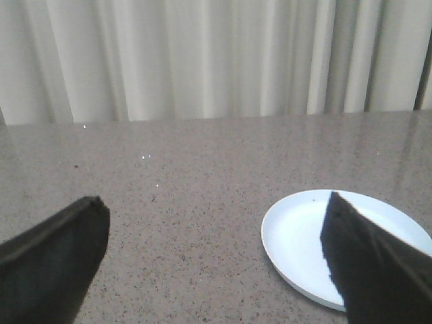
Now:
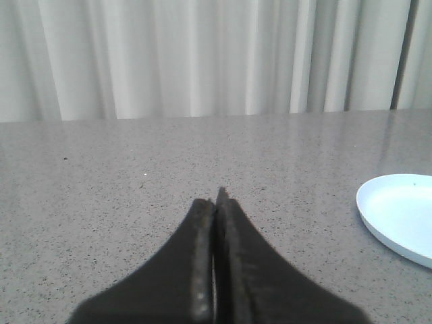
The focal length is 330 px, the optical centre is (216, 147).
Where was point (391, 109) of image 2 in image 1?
[415, 110]
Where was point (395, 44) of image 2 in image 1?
[421, 42]
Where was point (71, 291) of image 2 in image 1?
out of view
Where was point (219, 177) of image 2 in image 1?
[233, 189]
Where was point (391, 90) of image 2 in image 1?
[416, 90]
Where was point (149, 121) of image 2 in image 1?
[161, 124]
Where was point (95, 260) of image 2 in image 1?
[105, 286]
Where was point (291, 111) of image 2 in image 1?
[309, 112]
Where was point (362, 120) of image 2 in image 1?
[385, 123]
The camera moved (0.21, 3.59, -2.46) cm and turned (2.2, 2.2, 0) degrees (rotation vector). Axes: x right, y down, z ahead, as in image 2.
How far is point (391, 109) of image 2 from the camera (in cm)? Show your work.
In image 1: (415, 110)
Lens distortion: small
With the camera's turn undone = (415, 110) rotated by (-2.2, -2.2, 0) degrees = (397, 123)
Disparity in y = 123 - 109 = 14 px
Pixels from centre = 123 - 147 = -24 px
Depth = (focal length * move down - pixels from centre * move ahead) / disparity = (330 * 3.59 - (-24) * (-2.46)) / 14 = (1184.7 - 59.04) / 14 = 1125.66 / 14 = 80.4 cm
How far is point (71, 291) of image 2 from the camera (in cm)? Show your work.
In image 1: out of view, so can't triangulate
Depth by eye ~ 32.1 cm
